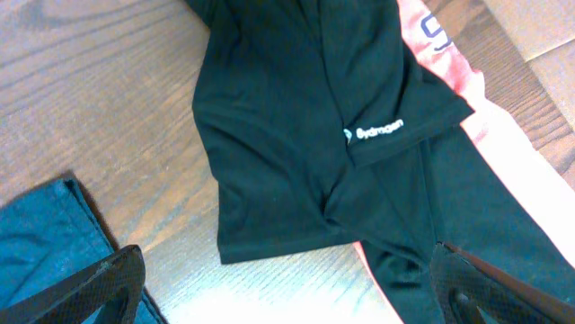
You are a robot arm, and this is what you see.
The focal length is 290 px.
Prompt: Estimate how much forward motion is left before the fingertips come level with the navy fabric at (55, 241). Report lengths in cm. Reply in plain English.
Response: The axial distance from the jaws to the navy fabric at (55, 241) is 15.1 centimeters.

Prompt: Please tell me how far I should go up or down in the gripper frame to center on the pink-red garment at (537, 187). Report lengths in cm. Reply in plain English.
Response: The up/down offset of the pink-red garment at (537, 187) from the tool axis, in gripper coordinates, is 9.5 centimeters down.

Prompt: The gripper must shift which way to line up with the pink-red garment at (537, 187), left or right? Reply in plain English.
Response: Measured against the claw, the pink-red garment at (537, 187) lies right.

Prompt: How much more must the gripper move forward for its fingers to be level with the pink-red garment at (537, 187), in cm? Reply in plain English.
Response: Moving straight along its axis, the tool tip reaches the level of the pink-red garment at (537, 187) after 22.1 centimeters.

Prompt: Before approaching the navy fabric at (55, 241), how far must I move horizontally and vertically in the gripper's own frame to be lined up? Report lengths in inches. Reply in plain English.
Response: The alignment correction needed for the navy fabric at (55, 241) in the gripper's frame is 8.9 inches left and 4.7 inches down.

